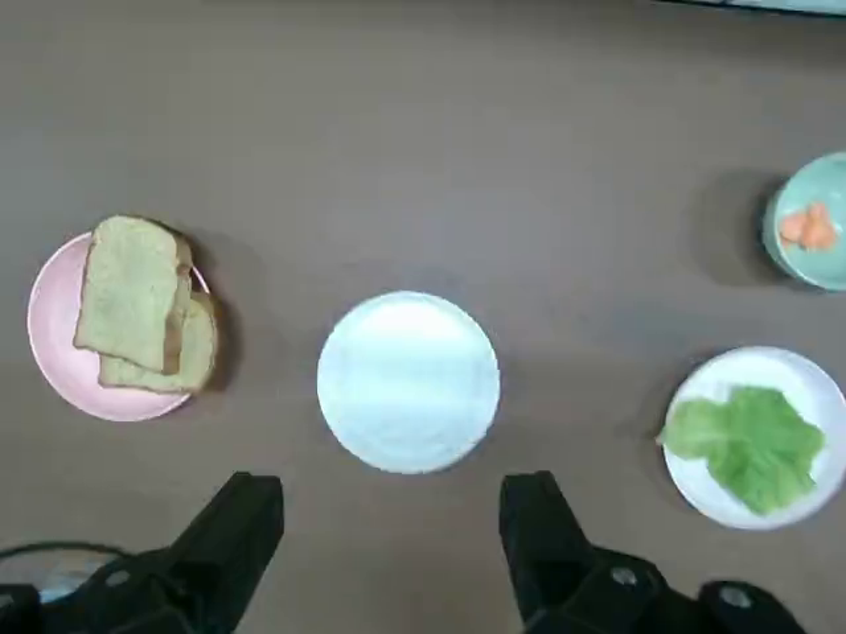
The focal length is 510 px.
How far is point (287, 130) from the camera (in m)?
0.526
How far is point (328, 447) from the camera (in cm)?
54.5
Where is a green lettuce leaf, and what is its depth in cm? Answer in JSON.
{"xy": [750, 443], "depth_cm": 51.5}
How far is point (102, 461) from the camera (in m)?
0.558
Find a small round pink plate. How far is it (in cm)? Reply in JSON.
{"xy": [60, 377], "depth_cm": 52.8}
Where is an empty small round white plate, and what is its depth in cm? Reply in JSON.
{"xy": [407, 381], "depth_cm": 53.2}
